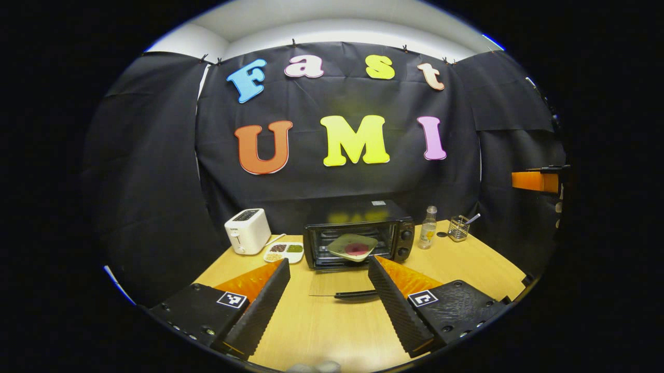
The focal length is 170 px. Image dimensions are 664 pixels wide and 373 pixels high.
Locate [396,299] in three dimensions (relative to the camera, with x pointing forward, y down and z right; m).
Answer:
(0.073, 0.074, 0.039)

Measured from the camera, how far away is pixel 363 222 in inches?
17.71

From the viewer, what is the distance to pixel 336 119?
77.9 centimetres

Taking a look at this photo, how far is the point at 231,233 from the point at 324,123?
718 mm

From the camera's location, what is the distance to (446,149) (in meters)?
0.769

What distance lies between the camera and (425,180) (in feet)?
2.664

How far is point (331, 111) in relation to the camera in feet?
2.531

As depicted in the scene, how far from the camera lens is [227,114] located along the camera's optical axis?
2.290 ft

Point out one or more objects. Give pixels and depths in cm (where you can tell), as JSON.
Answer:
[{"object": "white toaster", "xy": [247, 230], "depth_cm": 55.2}, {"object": "utensil", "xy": [458, 228], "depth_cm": 51.1}, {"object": "small divided dish", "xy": [282, 251], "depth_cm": 58.7}, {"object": "clear bottle", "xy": [428, 228]}, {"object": "black electric oven", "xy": [358, 228]}]

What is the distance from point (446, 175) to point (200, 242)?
1.463 m

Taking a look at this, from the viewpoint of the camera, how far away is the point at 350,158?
80.9 centimetres

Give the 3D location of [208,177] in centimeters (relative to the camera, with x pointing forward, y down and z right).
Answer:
(74.0, -8.3, -67.9)

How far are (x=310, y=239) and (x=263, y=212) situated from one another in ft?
1.176

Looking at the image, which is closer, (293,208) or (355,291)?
(355,291)

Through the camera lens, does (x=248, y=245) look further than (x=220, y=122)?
No

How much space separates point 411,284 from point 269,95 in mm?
1000

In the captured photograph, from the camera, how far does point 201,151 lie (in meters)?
0.687

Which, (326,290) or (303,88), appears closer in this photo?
(326,290)
